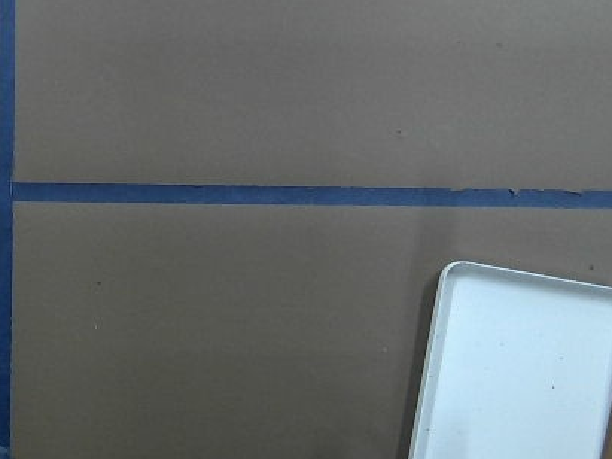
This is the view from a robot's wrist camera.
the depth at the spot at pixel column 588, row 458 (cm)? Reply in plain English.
The spot at pixel column 588, row 458 sits 37.3 centimetres from the camera.

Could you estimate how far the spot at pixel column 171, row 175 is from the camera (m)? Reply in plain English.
From the lens, the spot at pixel column 171, row 175 is about 0.357 metres away.

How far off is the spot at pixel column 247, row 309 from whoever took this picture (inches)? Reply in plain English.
Along the camera's viewing axis, the spot at pixel column 247, row 309 is 14.1 inches out.

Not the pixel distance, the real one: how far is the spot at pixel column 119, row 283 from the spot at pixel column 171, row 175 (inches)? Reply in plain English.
Taking depth into account, the spot at pixel column 119, row 283 and the spot at pixel column 171, row 175 are 2.5 inches apart.

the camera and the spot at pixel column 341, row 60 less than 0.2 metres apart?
no

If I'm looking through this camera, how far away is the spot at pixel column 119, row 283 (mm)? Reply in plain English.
The camera sees the spot at pixel column 119, row 283 at a depth of 352 millimetres.

